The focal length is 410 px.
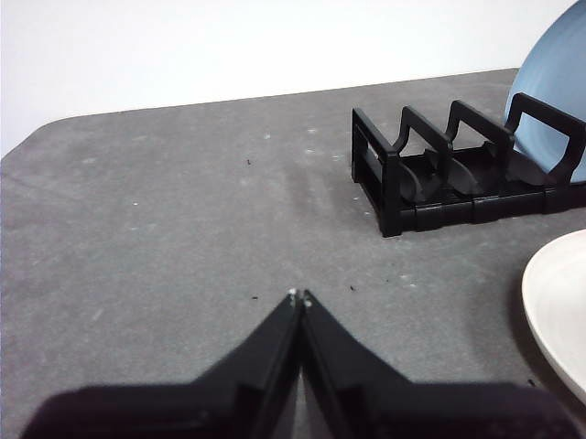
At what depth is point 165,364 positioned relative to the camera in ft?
0.86

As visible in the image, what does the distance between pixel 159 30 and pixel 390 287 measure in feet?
1.96

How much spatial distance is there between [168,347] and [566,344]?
0.805 feet

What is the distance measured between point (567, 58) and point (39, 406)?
0.54 metres

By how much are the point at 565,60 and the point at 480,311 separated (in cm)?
30.6

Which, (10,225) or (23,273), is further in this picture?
(10,225)

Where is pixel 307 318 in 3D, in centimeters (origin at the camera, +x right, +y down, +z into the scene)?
(0.2, 2.6, 10.8)

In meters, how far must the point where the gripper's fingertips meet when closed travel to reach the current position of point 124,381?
0.18

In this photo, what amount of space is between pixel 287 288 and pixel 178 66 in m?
0.55

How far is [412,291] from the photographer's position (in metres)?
0.30

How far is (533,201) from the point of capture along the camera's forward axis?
36.5 cm

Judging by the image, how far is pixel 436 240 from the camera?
351 millimetres

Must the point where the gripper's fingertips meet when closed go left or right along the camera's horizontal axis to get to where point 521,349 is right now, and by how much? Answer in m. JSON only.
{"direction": "right", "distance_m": 0.135}

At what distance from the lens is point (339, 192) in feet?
1.42

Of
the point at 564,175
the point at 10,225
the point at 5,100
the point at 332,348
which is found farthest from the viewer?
the point at 5,100

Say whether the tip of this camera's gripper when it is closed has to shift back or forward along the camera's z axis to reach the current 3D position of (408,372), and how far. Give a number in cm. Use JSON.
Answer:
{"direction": "forward", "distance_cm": 11.4}

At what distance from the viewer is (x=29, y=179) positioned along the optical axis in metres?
0.51

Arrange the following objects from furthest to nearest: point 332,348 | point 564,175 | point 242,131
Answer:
point 242,131 > point 564,175 > point 332,348

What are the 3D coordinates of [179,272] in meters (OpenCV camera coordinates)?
(-0.098, 0.042, 0.339)

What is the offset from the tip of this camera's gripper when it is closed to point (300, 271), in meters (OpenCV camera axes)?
(0.001, 0.014, 0.196)

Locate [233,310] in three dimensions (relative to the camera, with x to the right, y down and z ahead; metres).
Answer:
(-0.047, 0.065, 0.298)

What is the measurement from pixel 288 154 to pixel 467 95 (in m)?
0.33

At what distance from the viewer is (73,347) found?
27.9 centimetres

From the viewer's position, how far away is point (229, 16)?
0.68m

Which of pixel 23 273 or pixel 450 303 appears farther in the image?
pixel 23 273

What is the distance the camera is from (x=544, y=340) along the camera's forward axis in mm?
225

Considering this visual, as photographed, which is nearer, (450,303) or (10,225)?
(450,303)
